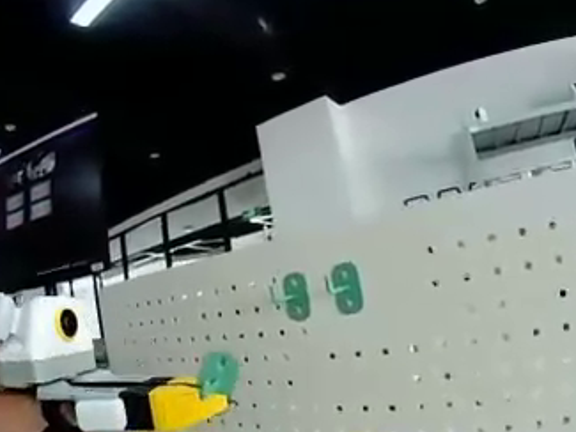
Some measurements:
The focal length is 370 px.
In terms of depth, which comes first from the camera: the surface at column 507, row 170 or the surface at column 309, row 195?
surface at column 507, row 170

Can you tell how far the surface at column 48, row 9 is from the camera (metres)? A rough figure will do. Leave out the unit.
1.6

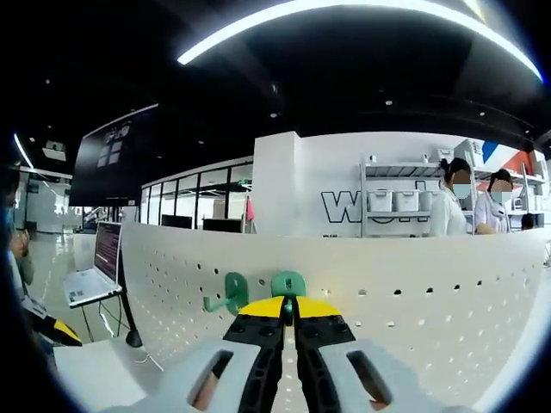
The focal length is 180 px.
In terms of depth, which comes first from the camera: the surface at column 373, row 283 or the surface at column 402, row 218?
surface at column 373, row 283

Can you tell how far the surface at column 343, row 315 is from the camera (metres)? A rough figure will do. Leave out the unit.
0.1

